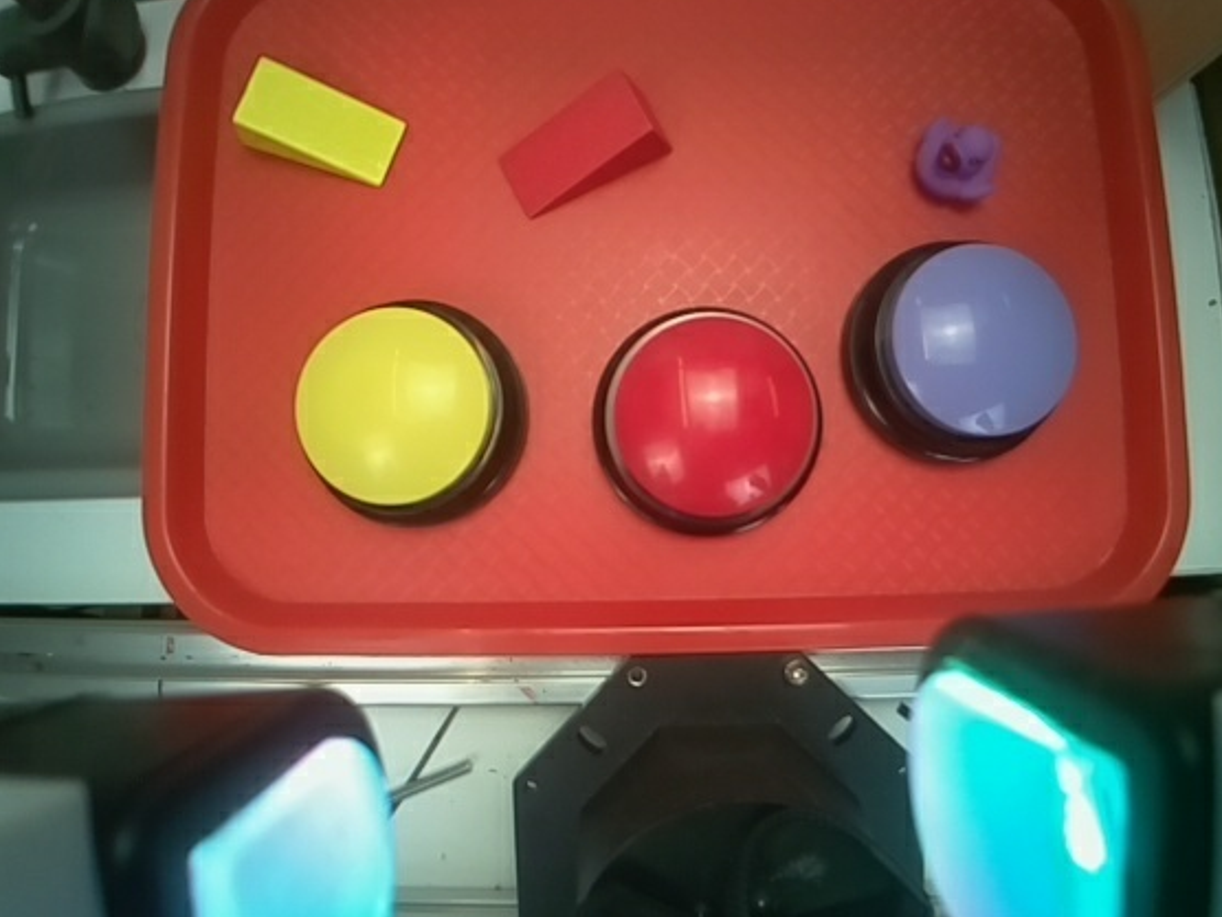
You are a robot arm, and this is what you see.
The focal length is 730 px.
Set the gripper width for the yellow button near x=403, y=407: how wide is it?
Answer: 7 centimetres
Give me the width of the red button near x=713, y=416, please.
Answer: 8 centimetres
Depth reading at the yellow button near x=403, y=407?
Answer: 26 centimetres
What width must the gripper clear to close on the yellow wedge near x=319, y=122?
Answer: 3 centimetres
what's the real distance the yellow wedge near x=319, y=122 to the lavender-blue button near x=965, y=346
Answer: 26 centimetres
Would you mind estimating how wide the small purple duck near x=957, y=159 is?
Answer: 3 centimetres
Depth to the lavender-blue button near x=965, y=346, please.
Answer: 26 centimetres
